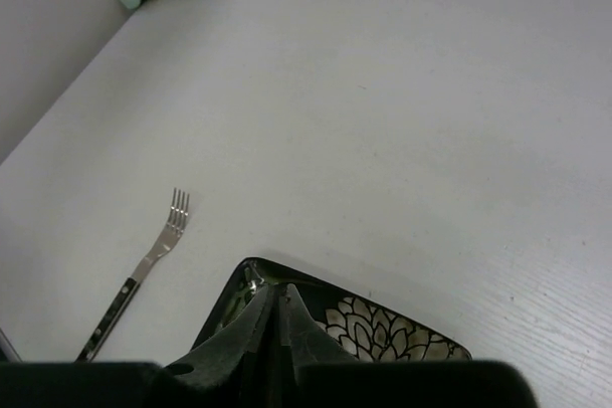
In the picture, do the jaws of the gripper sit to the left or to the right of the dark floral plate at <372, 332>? Left.
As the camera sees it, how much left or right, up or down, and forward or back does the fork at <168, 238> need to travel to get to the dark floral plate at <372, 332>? Right: 7.2 inches, down: 2.7 inches and back: 4.4 inches.
